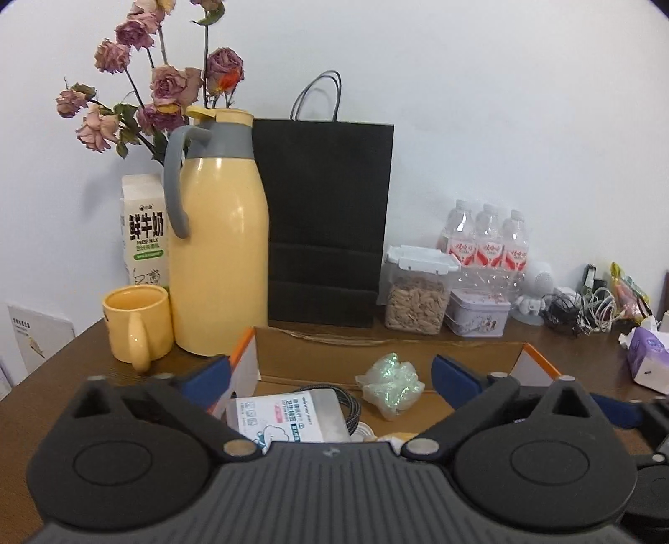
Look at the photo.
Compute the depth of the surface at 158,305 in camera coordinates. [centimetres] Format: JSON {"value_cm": 35}
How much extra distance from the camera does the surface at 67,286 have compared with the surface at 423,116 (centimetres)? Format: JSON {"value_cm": 11}
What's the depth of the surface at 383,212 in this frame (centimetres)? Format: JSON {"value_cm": 47}
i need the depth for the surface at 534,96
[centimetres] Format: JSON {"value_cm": 50}
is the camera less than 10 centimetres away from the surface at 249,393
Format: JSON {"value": false}
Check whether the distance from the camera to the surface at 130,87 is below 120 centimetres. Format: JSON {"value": true}
